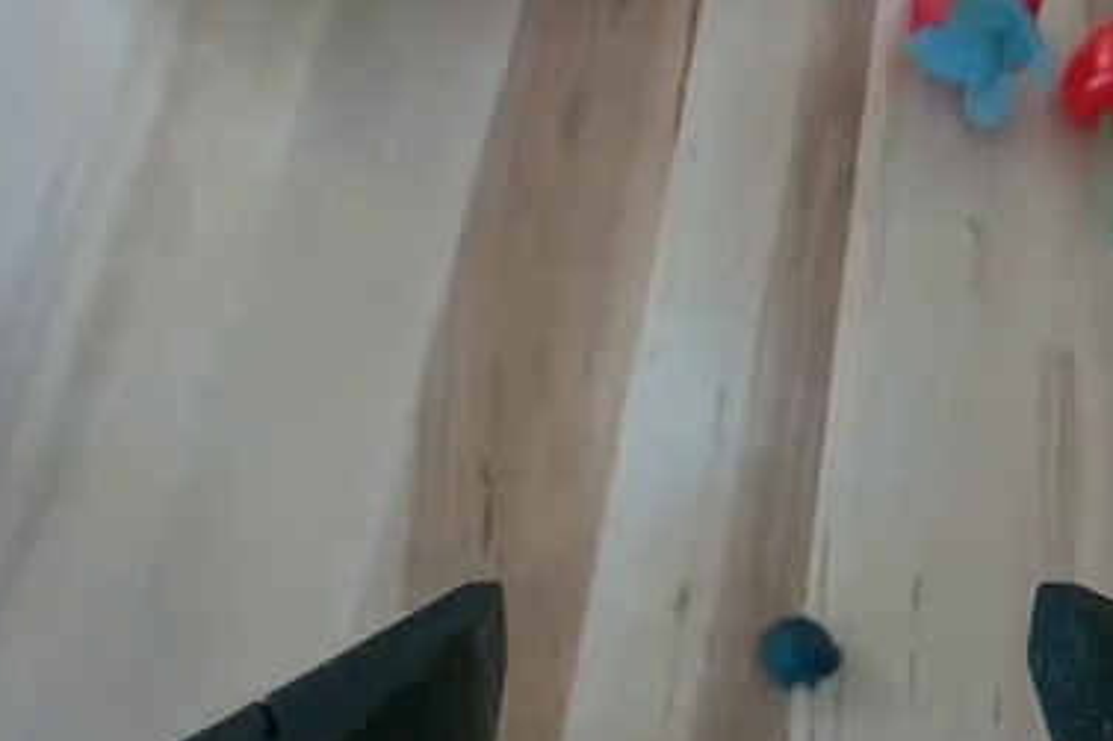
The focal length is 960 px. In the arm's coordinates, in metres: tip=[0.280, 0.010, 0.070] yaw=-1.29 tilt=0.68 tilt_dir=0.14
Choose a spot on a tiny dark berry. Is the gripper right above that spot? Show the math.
Tiny dark berry: pixel (798, 650)
Spot straight below the gripper: (709, 701)
Offset right in the picture ≈ 0.016 m
Offset up in the picture ≈ 0.009 m
Picture right, in the arm's axes = (cos(yaw), sin(yaw)) = (cos(-1.29), sin(-1.29)) = (0.277, -0.961)
Picture up, in the arm's axes = (-sin(yaw), cos(yaw)) = (0.961, 0.277)
Move = offset right × picture right + offset up × picture up = 0.016 × (0.277, -0.961) + 0.009 × (0.961, 0.277) = (0.013, -0.013) m
Target = tip + move = (0.280, 0.010) + (0.013, -0.013) = (0.293, -0.003) m
Length of the move = √(0.013² + (-0.013)²) = 0.018 m
Lined up (within 0.02 m)? 0.018 < 0.02, so yes
